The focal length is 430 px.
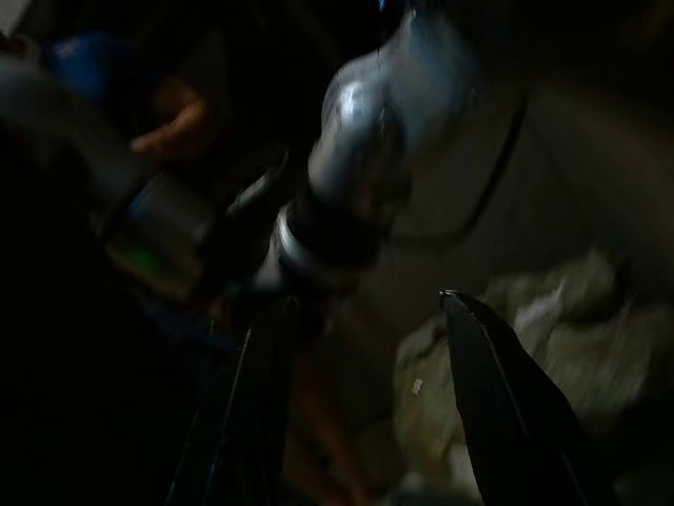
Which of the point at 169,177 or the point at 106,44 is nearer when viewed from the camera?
the point at 169,177

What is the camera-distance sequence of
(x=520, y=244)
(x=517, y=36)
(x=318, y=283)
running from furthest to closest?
(x=520, y=244), (x=318, y=283), (x=517, y=36)

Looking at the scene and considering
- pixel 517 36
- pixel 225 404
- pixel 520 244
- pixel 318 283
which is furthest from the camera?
pixel 520 244

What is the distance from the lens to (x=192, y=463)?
65 millimetres

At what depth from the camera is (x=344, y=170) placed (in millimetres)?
222

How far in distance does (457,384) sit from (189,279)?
224mm

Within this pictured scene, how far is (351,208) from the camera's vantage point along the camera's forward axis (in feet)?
0.782

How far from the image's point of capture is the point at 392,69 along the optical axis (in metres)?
0.200

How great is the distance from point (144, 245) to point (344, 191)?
5.37 inches

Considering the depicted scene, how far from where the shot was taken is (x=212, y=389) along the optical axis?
0.076 metres

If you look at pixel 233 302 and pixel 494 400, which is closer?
pixel 494 400

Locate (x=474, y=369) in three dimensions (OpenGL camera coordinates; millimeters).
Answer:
(29, -26, -89)

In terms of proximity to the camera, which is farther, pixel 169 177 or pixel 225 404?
pixel 169 177

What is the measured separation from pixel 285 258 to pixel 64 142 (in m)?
0.146

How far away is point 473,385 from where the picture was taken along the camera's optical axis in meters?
0.088

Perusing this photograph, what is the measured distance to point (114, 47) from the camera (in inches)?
35.75

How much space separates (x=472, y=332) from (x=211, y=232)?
21.6 centimetres

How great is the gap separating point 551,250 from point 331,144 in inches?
32.07

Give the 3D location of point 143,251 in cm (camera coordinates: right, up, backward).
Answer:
(-12.4, -0.4, -27.2)

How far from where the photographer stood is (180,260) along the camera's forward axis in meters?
0.277

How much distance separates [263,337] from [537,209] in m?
0.910

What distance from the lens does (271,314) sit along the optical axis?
9.6 centimetres

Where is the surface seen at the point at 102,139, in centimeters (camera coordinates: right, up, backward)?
(-14.3, 6.4, -25.8)
